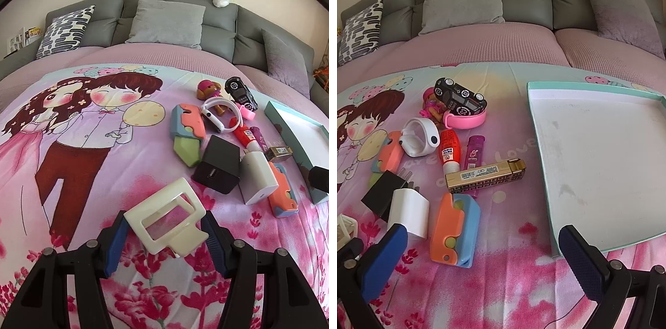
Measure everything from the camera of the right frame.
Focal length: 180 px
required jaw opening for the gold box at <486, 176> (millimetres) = 22
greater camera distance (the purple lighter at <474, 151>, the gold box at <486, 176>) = purple lighter
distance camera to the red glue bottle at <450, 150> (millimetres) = 210
